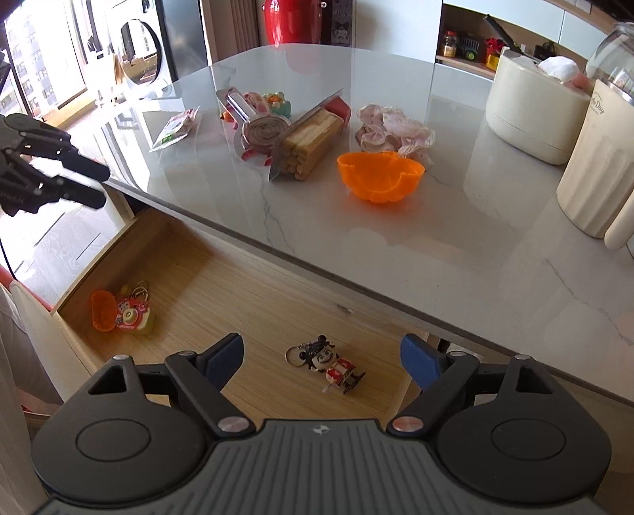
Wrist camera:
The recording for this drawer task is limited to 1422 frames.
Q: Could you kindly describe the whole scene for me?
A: A dark gripper with blue-tipped jaws faces an open, light wooden drawer holding a few colourful keychain trinkets. Above it, a pale marbled counter carries clear packages, a crumpled pinkish item, an orange scalloped bowl and cream-coloured kitchenware. Another black robotic gripper reaches in from the left, with a window and a front-loading machine in the background.
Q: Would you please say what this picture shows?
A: It shows a gripper in front of an open wooden drawer with small keychain toys inside, below a glossy marbled countertop with various items on it.
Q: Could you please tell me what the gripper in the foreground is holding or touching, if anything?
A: The gripper's jaws are open and it does not appear to be holding anything.
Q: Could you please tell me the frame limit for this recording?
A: The recording is limited to 1422 frames.
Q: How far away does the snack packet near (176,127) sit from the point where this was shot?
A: 33.0 centimetres
